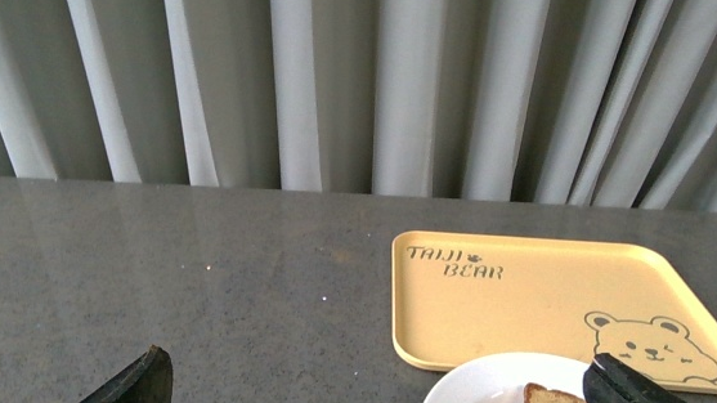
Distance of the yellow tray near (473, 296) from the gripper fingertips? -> Around 446mm
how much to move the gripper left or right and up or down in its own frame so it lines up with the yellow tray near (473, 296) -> Right 140mm, down 227mm
